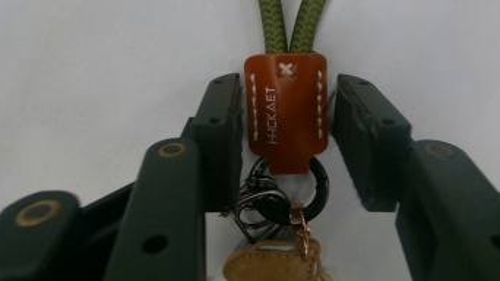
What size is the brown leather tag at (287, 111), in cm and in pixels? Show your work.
Real size ≈ 3.9 cm
Edge pixels: (284, 54), (291, 173)
Size in pixels = √((291 − 284)² + (173 − 54)²) = 119 px
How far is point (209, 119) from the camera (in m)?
0.07
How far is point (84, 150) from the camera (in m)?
0.11
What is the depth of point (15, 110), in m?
0.11
